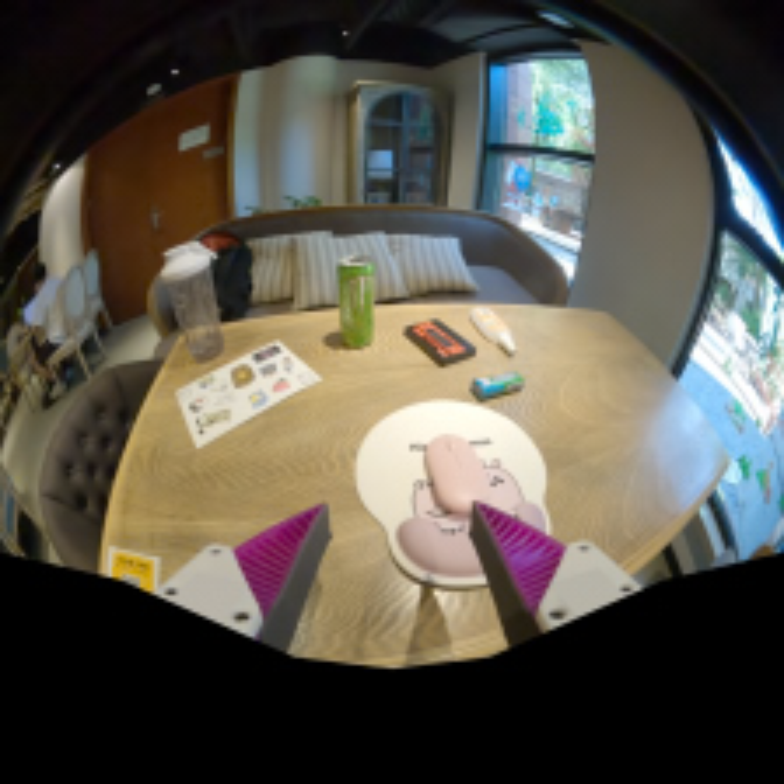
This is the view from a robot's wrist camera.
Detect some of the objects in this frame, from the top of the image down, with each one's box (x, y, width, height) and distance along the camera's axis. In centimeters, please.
- striped pillow: [294, 231, 116, 77]; 115.9 cm
- striped pillow: [388, 234, 92, 64]; 125.5 cm
- striped pillow: [245, 234, 53, 70]; 125.2 cm
- clear plastic tumbler: [161, 242, 63, 118]; 37.9 cm
- black backpack: [214, 245, 38, 77]; 114.9 cm
- green drink can: [336, 256, 38, 90]; 43.6 cm
- white plastic bottle: [469, 308, 45, 46]; 59.7 cm
- black and orange box: [402, 318, 74, 50]; 53.4 cm
- white sticker sheet: [175, 343, 147, 105]; 46.0 cm
- blue small tube: [472, 371, 53, 28]; 44.0 cm
- white mouse pad: [357, 399, 193, 189]; 32.9 cm
- pink computer mouse: [424, 434, 66, 80]; 32.7 cm
- white mouse pad: [158, 542, 104, 95]; 7.0 cm

